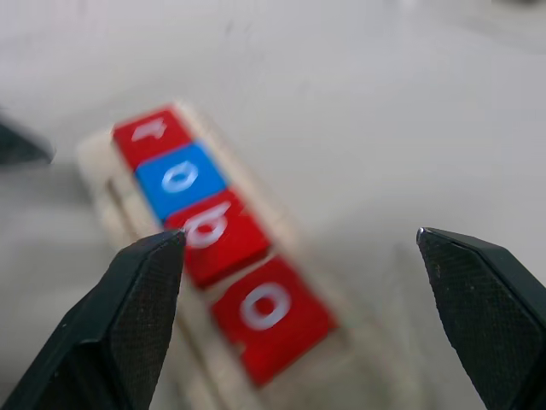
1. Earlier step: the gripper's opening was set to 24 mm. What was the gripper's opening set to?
The gripper's opening was set to 24 mm.
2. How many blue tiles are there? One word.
One
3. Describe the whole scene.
A pale wooden holder with red and blue tiles marked with white letters lies on a light grey surface. Two dark, textured gripper fingers reach in from the lower left and right. The image is somewhat blurry, and small parts of dark objects show at the edges.
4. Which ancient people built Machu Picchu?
The Inca
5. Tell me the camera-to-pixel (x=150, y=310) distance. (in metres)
0.073 m
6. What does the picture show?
A gripper is held open over a light wooden holder containing a row of colored letter tiles.
